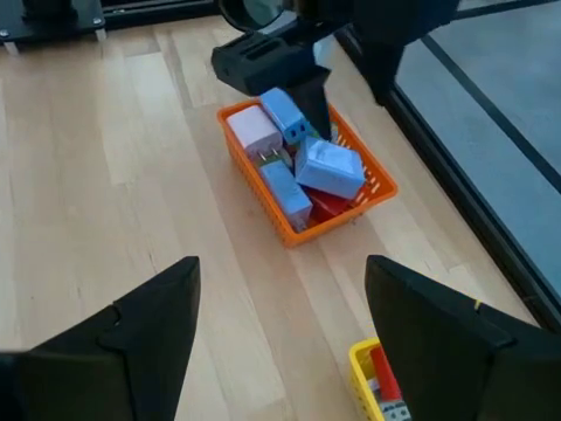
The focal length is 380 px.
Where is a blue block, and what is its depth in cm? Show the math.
Position in the image: (291, 198)
Edge pixels: (269, 162), (307, 223)
Apparent size = √((307 - 269)² + (223 - 162)²) = 72 px
Actual size ≈ 6.5 cm
Distance = focal length × actual size / apparent size = 380 × 6.5 / 72 = 34.3 cm
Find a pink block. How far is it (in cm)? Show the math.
Position in the image: (257, 133)
Edge pixels: (243, 109), (269, 153)
Apparent size = √((269 - 243)² + (153 - 109)²) = 51 px
Actual size ≈ 5.1 cm
Distance = focal length × actual size / apparent size = 380 × 5.1 / 51 = 38.0 cm
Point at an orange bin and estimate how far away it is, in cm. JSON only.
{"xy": [379, 188], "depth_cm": 35.0}
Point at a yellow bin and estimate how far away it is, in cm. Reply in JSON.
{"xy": [361, 364], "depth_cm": 28.3}
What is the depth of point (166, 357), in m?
0.077
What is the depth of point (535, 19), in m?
2.169
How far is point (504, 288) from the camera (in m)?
0.360
